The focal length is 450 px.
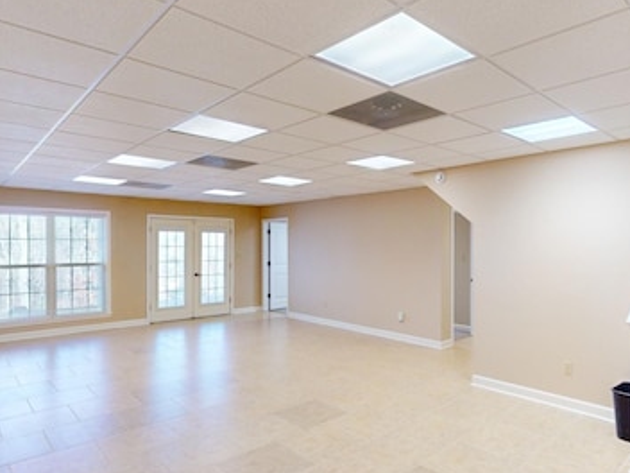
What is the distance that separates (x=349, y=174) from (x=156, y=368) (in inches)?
133

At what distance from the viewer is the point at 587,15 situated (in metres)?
1.69

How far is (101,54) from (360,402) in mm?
3514

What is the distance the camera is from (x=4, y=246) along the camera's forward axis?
7.74m

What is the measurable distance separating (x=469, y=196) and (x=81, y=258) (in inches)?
268

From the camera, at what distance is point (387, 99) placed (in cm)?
278

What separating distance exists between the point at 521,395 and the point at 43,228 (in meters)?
7.71

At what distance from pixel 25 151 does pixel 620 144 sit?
5.45m

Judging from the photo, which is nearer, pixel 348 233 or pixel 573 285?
pixel 573 285

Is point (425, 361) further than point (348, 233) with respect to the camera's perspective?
No

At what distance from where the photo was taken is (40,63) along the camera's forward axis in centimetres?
244

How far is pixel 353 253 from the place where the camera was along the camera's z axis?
789cm

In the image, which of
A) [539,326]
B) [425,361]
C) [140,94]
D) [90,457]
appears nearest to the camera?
[140,94]

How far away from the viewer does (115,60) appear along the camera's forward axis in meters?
2.35

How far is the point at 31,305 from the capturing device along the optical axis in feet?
26.0

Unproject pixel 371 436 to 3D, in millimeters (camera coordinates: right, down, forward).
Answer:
(477, 1608, 3533)

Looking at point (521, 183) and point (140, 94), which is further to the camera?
point (521, 183)

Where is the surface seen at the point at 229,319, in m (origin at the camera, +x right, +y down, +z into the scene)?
(-1.63, 1.69, 9.26)

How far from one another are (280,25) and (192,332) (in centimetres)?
689

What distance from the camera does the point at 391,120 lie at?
322 centimetres

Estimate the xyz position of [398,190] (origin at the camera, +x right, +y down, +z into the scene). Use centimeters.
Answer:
(138, -73, 704)

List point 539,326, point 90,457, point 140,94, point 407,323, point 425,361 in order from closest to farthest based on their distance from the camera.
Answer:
point 140,94 < point 90,457 < point 539,326 < point 425,361 < point 407,323

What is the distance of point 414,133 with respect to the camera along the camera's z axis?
11.5 ft
